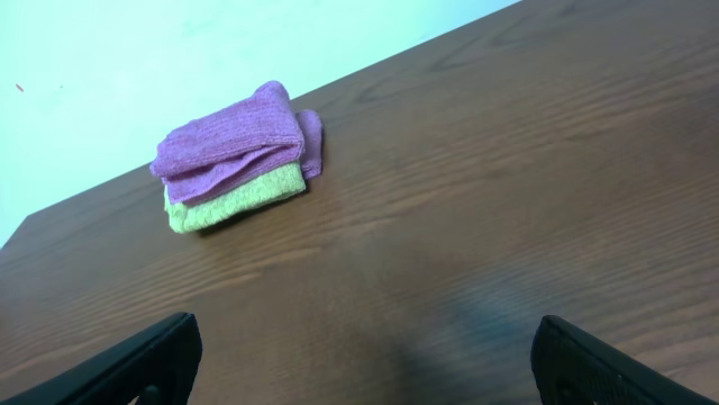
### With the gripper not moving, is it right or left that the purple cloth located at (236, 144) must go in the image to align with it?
right

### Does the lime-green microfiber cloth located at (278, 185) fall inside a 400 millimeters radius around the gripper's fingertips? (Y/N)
Y

